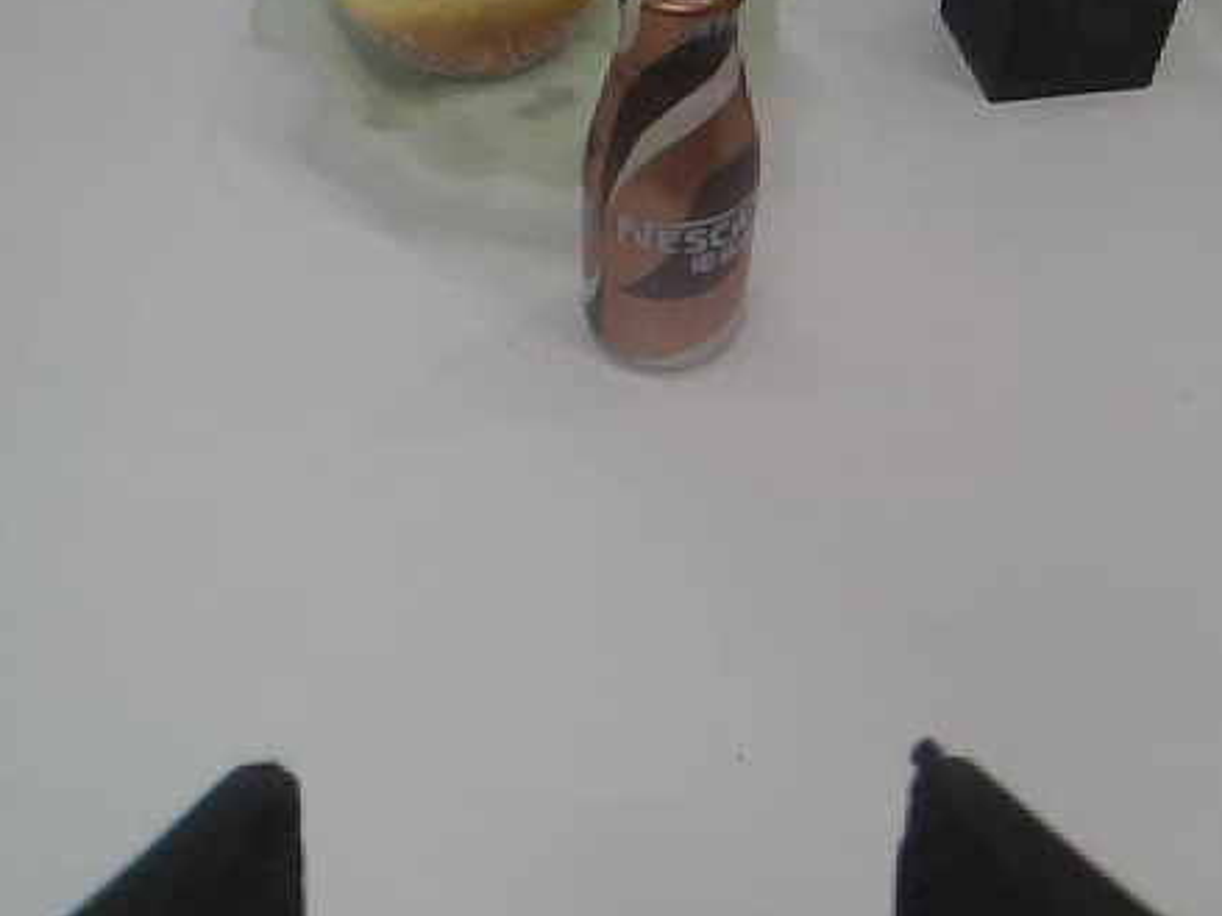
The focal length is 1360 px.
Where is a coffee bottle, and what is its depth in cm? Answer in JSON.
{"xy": [672, 179], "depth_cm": 42.0}
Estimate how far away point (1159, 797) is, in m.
0.380
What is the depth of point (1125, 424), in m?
0.466
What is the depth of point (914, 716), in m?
0.396
